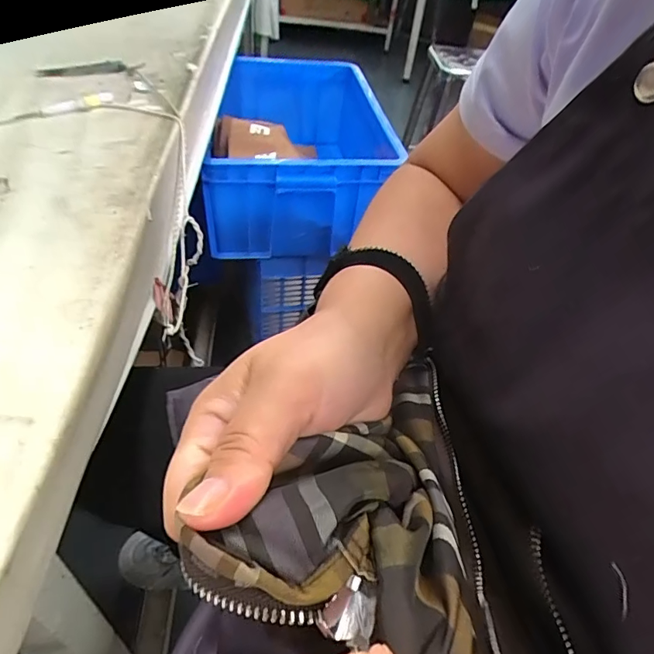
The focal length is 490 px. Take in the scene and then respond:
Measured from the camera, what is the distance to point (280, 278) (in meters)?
1.058

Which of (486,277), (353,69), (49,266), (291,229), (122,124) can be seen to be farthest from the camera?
(353,69)

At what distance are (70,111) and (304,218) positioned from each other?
1.443 feet

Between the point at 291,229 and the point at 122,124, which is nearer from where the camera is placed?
the point at 122,124

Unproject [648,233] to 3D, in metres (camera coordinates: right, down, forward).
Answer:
(0.104, -0.030, 0.158)

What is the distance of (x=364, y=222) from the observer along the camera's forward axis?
1.103 ft

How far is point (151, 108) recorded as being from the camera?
2.062 feet

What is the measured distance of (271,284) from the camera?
1.066 meters

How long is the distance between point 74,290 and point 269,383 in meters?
0.235

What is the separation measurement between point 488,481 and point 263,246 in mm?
818

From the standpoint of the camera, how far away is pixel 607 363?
0.154 m

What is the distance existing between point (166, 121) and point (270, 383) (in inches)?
20.40

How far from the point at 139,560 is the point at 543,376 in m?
0.790

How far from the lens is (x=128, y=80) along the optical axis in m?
0.646

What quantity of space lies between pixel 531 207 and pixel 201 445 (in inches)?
6.07

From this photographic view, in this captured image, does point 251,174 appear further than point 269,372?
Yes

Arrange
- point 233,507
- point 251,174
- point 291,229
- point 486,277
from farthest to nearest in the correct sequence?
point 291,229, point 251,174, point 486,277, point 233,507

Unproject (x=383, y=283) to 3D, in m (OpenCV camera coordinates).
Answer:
(0.028, -0.021, 0.242)

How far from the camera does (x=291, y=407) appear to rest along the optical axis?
16.6 cm

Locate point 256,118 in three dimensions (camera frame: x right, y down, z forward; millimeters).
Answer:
(-175, -513, 1197)

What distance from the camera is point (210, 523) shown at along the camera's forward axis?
0.467 feet

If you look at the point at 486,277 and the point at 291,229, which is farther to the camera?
the point at 291,229

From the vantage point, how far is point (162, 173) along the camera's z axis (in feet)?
1.537
